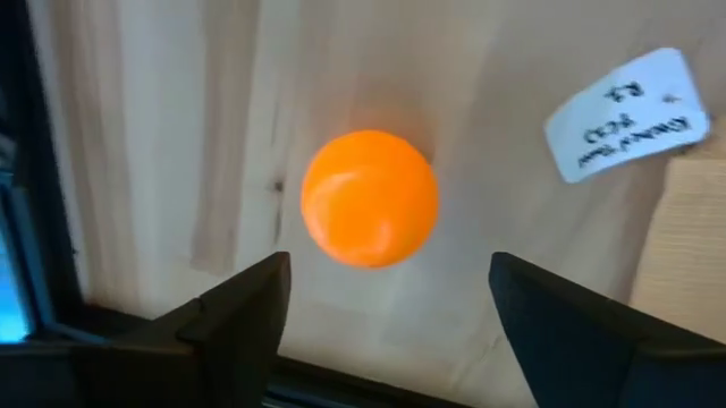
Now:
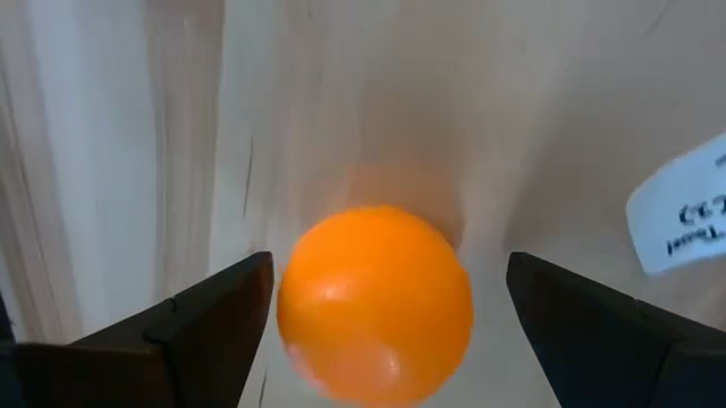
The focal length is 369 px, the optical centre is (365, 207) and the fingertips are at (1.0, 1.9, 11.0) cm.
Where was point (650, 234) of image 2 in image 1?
[565, 151]
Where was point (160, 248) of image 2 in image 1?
[204, 177]
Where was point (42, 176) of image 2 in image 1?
[114, 123]
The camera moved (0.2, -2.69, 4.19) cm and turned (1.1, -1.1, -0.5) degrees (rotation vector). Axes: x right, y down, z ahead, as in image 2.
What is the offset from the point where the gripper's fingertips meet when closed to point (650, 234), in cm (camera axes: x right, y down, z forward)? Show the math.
Same point in image 1: (565, 151)
Lens distortion: small
Without the rotation = (565, 151) rotated by (-1.1, 1.1, 0.5) degrees = (574, 159)
Shift in x = 574 - 650 = -76 px
Pixels from centre = 574 - 365 = 209 px
Depth = (focal length · move right - pixels from centre · move ahead) / shift = (369 · 0.2 - 209 · 4.19) / (-76) = (73.8 - 875.71) / (-76) = -801.91 / (-76) = 10.6 cm
Right of the camera = (x - centre x) · depth / focal length = (650 - 365) · 10.6 / 369 = 8.2 cm
Down from the camera = (y - centre y) · depth / focal length = (234 - 207) · 10.6 / 369 = 0.8 cm
From the fingertips = (right, down, depth) - fingertips = (8.2, 0.8, 10.6) - (1.0, 1.9, 11.0) = (7.2, -1.1, -0.4) cm
Would closing now pinch that exact spot? no
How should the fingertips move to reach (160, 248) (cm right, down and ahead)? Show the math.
Same point in image 1: (204, 177)
Lens distortion: small
Without the rotation = (204, 177) rotated by (-1.1, 1.1, 0.5) degrees = (213, 183)
Shift in y = 183 - 248 = -65 px
Pixels from centre = 183 - 207 = -24 px
Depth = (focal length · move down - pixels from centre · move ahead) / shift = (369 · (-2.69) - (-24) · 4.19) / (-65) = (-992.61 - (-100.56)) / (-65) = -892.05 / (-65) = 13.7 cm
Right of the camera = (x - centre x) · depth / focal length = (160 - 365) · 13.7 / 369 = -7.6 cm
Down from the camera = (y - centre y) · depth / focal length = (248 - 207) · 13.7 / 369 = 1.5 cm
From the fingertips = (right, down, depth) - fingertips = (-7.6, 1.5, 13.7) - (1.0, 1.9, 11.0) = (-8.6, -0.4, 2.7) cm
Would closing now pinch that exact spot? no
